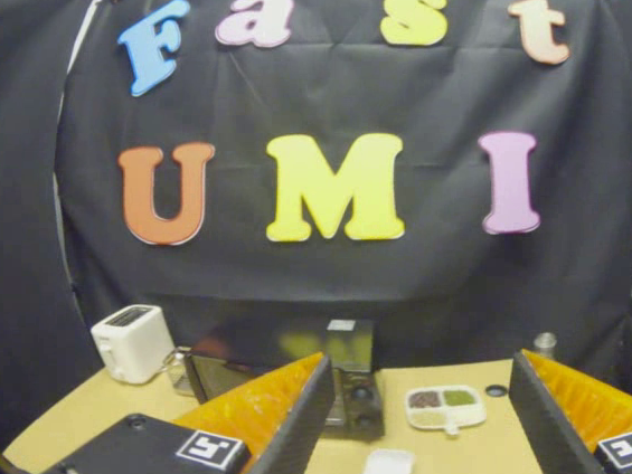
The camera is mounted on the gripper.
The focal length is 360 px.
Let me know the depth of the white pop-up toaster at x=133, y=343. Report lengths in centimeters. 74.0 centimeters.
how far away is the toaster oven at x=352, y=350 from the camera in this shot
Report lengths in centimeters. 60.1 centimeters.
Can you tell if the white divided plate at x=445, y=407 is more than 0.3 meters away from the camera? Yes.
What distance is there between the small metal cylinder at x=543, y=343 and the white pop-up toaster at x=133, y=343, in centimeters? 88.6 centimeters.
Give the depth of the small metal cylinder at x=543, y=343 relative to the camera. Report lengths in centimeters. 54.7 centimeters.
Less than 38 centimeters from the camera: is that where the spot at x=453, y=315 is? No.
